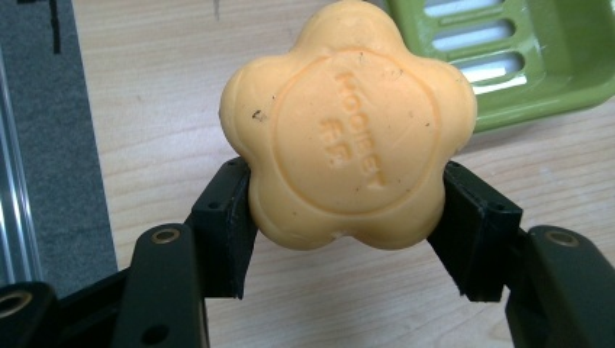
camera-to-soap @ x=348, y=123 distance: 6.6cm
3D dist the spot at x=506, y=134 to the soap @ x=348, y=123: 13.0cm
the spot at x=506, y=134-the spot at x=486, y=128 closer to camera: the spot at x=486, y=128
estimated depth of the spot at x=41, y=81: 82.5cm
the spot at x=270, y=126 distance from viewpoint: 6.7cm
